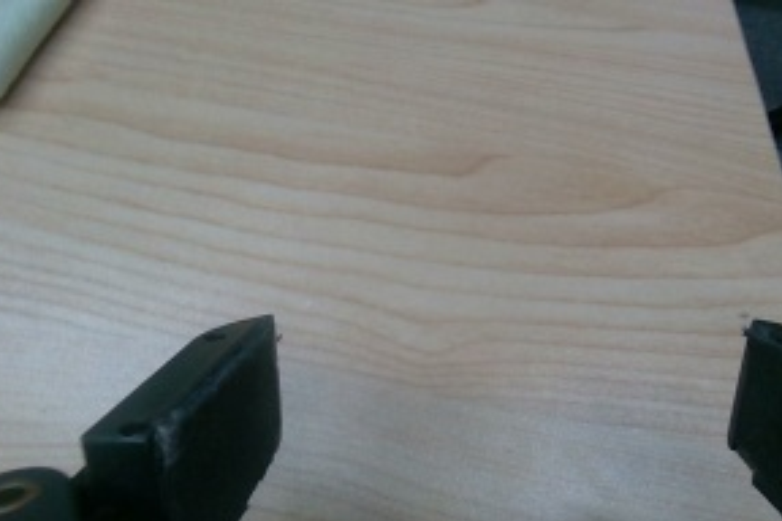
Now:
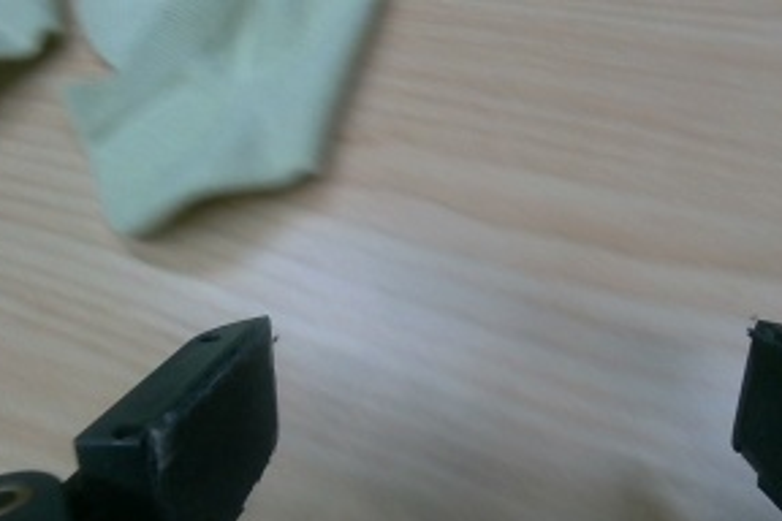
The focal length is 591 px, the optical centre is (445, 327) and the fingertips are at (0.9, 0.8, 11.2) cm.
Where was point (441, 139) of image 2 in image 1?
[133, 79]
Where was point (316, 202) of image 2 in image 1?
out of view
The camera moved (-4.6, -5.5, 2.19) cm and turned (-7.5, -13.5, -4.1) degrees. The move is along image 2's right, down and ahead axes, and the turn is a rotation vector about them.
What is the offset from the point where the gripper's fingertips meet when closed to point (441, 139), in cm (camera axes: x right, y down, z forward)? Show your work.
Match in image 1: (133, 79)
Lens distortion: small
Without the rotation = (133, 79) rotated by (7.5, 13.5, 4.1) degrees = (300, -8)
Disparity in y = -8 - 139 = -147 px
Pixels from centre = -8 - 327 = -335 px
Depth = (focal length * move down - pixels from centre * move ahead) / disparity = (591 * (-5.5) - (-335) * 2.19) / (-147) = (-3250.5 - (-733.65)) / (-147) = -2516.85 / (-147) = 17.1 cm
Right of the camera = (x - centre x) * depth / focal length = (441 - 445) * 17.1 / 591 = -0.1 cm
Down from the camera = (y - centre y) * depth / focal length = (139 - 327) * 17.1 / 591 = -5.4 cm
From the fingertips = (right, down, depth) - fingertips = (-0.1, -5.4, 17.1) - (0.9, 0.8, 11.2) = (-1.0, -6.2, 5.9) cm
Would closing now pinch that exact spot? no
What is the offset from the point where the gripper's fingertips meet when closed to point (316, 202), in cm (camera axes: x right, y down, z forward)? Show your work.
Match in image 1: out of view, so can't triangulate
Depth ~ 16.0 cm
Right of the camera = (x - centre x) * depth / focal length = (316 - 445) * 16.0 / 591 = -3.5 cm
Down from the camera = (y - centre y) * depth / focal length = (202 - 327) * 16.0 / 591 = -3.4 cm
From the fingertips = (right, down, depth) - fingertips = (-3.5, -3.4, 16.0) - (0.9, 0.8, 11.2) = (-4.4, -4.2, 4.8) cm
Would closing now pinch that exact spot? no
